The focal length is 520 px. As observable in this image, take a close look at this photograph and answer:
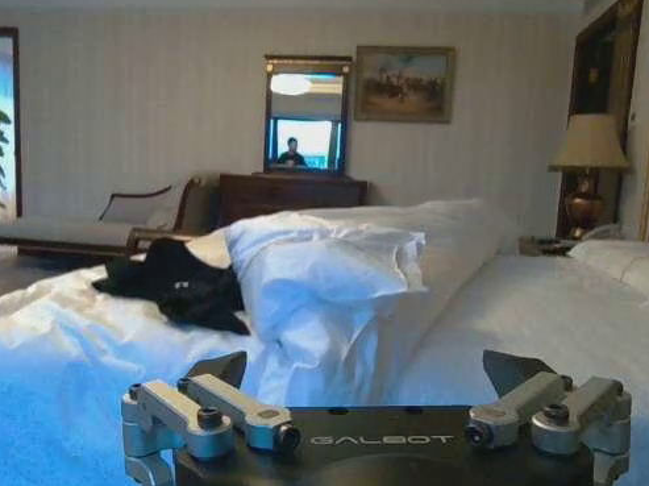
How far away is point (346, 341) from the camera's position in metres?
0.830

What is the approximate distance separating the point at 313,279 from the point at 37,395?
0.497m

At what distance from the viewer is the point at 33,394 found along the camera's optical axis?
0.866 metres

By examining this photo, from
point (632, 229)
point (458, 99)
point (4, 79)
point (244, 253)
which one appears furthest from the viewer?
point (4, 79)

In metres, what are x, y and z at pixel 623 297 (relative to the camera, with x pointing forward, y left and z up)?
(1.575, -0.925, -0.167)

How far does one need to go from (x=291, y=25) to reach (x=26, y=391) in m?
3.993

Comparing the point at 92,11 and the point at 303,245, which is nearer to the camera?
the point at 303,245

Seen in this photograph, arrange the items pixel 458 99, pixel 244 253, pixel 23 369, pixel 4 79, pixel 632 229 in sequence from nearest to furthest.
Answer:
pixel 23 369 → pixel 244 253 → pixel 632 229 → pixel 458 99 → pixel 4 79

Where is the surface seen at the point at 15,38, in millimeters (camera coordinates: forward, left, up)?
(4652, 2757, 1821)

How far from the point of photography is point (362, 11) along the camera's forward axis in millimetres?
4190

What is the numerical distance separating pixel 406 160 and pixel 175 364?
11.991 ft

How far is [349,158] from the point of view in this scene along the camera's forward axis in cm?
434.9

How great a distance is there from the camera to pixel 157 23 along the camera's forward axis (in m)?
4.449

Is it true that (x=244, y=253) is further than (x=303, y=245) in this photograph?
Yes

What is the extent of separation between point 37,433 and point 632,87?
3252 mm

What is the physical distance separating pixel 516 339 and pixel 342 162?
3362 mm

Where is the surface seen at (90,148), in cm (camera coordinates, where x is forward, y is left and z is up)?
(467.4, 209.7, 85.1)

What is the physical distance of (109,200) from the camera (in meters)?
4.677

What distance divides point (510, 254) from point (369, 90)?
2324 mm

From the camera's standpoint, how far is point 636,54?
2.871 m

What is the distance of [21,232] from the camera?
4.126m

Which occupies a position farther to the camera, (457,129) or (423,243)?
(457,129)

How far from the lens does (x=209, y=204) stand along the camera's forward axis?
4.176 metres
